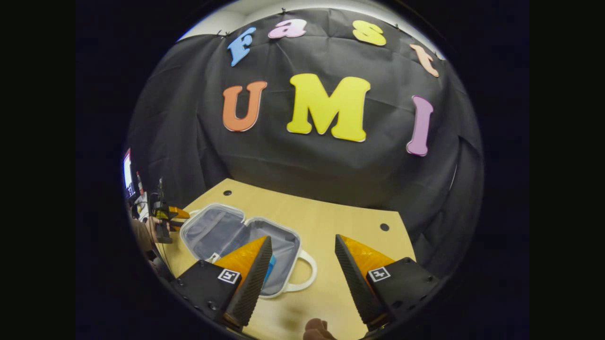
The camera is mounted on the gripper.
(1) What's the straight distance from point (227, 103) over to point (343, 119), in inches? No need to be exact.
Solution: around 28 inches
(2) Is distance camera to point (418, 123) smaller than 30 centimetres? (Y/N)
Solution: N
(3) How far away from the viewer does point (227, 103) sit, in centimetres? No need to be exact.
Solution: around 77 centimetres
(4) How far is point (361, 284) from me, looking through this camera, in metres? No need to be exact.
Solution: around 0.07 metres
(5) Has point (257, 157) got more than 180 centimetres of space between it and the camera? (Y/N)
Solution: N
